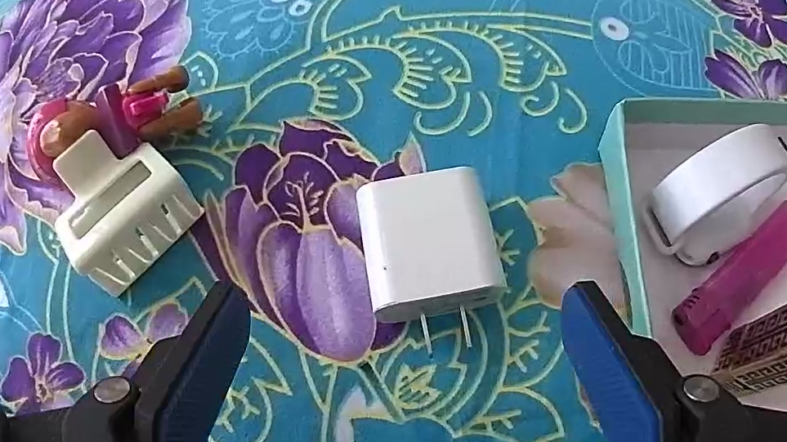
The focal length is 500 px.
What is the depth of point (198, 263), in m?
0.17
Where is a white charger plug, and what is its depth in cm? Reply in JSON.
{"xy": [431, 246], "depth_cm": 15.1}
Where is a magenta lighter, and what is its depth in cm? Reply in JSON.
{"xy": [744, 279], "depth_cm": 14.9}
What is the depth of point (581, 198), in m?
0.18
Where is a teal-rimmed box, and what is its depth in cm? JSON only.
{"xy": [621, 160], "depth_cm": 15.9}
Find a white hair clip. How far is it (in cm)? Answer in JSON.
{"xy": [128, 221], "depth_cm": 15.1}
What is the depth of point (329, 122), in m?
0.21
